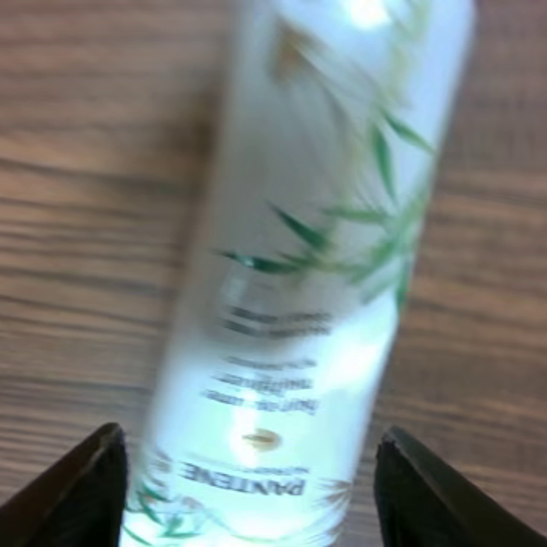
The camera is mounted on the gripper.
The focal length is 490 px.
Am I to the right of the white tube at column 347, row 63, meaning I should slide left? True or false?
False

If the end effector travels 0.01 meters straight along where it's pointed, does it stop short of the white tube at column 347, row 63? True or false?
True

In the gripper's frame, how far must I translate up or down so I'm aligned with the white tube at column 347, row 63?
Up 0.069 meters

